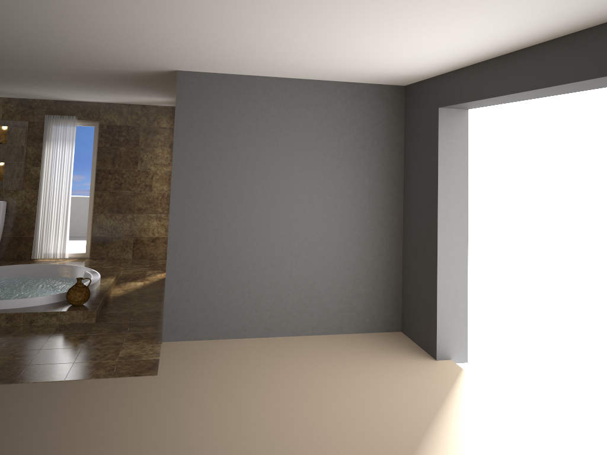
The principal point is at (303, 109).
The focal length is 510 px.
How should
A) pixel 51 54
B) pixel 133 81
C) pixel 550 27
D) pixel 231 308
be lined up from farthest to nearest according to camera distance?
1. pixel 133 81
2. pixel 231 308
3. pixel 51 54
4. pixel 550 27

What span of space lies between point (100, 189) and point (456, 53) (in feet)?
21.2

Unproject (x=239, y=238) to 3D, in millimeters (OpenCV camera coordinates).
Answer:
(-607, 1227, 4882)

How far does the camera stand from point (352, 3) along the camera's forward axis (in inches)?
103

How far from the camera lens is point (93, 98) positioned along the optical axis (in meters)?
7.76

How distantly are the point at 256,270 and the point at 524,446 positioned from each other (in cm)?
257

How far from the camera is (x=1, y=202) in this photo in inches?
299

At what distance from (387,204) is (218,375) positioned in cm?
227

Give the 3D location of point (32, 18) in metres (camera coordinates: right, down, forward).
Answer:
(-1.66, -0.56, 3.14)

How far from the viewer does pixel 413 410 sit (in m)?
3.52

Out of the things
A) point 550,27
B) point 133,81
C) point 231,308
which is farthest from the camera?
point 133,81

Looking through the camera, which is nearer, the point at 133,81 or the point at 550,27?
the point at 550,27

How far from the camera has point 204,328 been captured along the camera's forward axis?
15.5 ft

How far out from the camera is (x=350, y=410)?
138 inches

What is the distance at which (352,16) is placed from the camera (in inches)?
113

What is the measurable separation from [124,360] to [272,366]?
122 centimetres

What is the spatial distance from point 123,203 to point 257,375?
5.00 m

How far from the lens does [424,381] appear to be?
157 inches

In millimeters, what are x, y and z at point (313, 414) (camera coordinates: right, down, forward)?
(69, 2040, 3428)

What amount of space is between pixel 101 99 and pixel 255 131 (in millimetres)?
3934

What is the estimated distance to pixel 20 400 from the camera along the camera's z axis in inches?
137

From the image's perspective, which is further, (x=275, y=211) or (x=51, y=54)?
(x=275, y=211)

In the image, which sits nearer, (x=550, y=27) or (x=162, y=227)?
(x=550, y=27)
